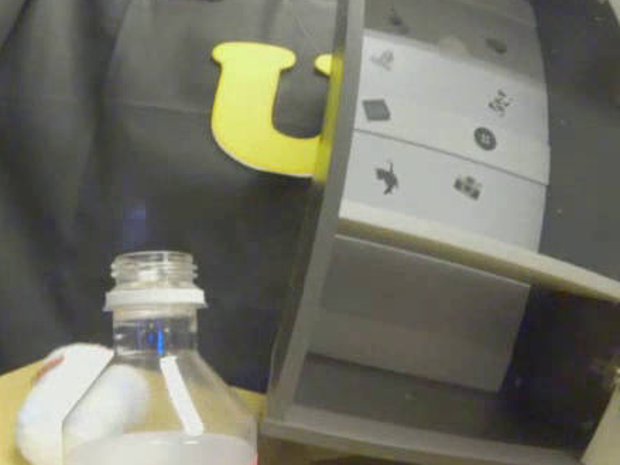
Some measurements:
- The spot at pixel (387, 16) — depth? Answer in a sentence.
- The spot at pixel (387, 16) sits about 77.0 cm away.
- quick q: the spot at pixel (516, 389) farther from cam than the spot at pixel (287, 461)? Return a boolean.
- true
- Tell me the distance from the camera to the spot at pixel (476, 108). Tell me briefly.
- 75.4 cm or so.
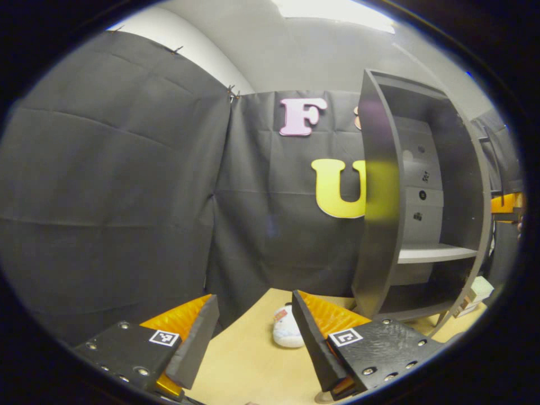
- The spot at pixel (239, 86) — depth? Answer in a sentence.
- The spot at pixel (239, 86) sits about 214.7 cm away.
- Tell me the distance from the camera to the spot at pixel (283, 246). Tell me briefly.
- 95.2 cm or so.
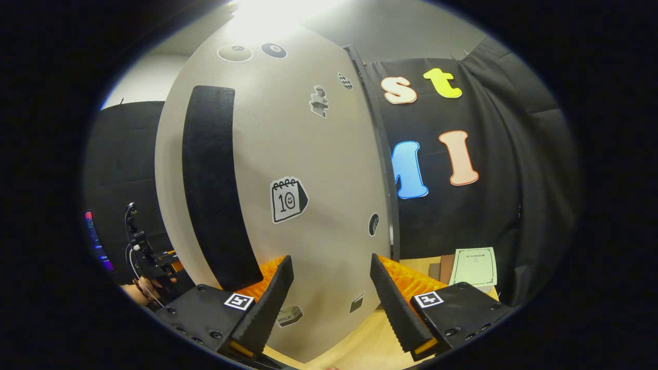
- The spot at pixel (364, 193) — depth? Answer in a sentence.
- The spot at pixel (364, 193) sits about 24.7 cm away.
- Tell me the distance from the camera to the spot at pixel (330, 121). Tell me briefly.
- 20.4 cm or so.
